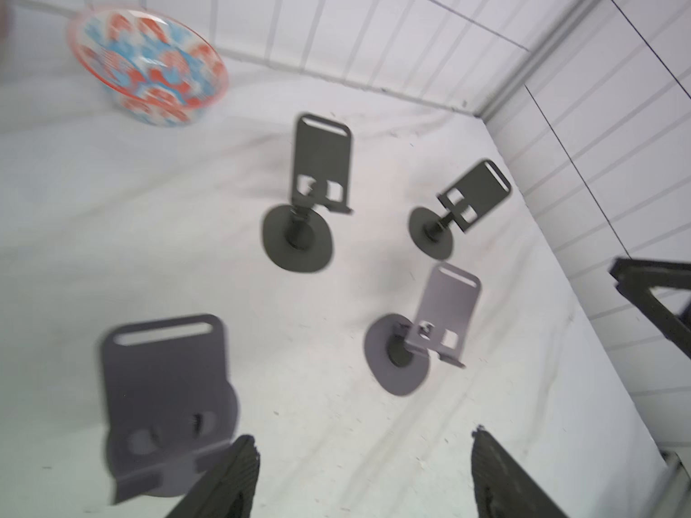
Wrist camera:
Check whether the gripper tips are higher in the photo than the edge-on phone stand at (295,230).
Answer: no
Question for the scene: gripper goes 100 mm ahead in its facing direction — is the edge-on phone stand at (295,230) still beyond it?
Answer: yes
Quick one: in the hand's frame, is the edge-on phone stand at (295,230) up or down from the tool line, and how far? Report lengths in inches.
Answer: down: 1.0 in
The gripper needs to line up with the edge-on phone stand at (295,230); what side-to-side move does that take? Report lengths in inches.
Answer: left: 2.4 in
